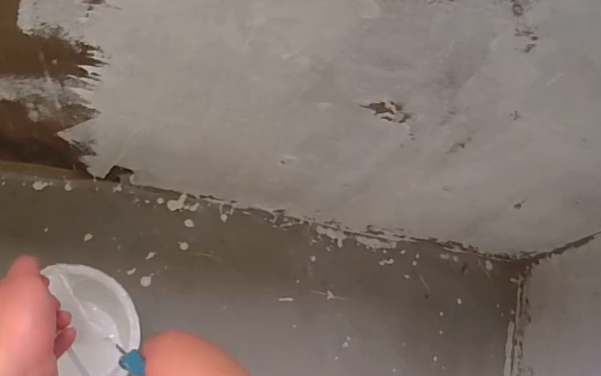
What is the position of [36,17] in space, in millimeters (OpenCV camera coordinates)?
(-210, -154, 329)

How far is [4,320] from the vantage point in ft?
0.906

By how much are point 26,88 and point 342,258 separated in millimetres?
535

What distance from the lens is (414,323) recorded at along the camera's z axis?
767mm

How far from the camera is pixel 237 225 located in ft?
2.341

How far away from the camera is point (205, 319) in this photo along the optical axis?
645mm

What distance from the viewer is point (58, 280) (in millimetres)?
442

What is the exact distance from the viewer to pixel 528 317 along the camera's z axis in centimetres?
81.8

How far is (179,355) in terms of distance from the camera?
312mm

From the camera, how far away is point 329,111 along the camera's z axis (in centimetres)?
47.0

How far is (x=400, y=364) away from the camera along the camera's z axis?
729 mm

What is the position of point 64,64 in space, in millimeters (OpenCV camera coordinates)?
(-217, -127, 394)

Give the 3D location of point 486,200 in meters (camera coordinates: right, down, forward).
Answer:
(0.279, 0.009, 0.644)
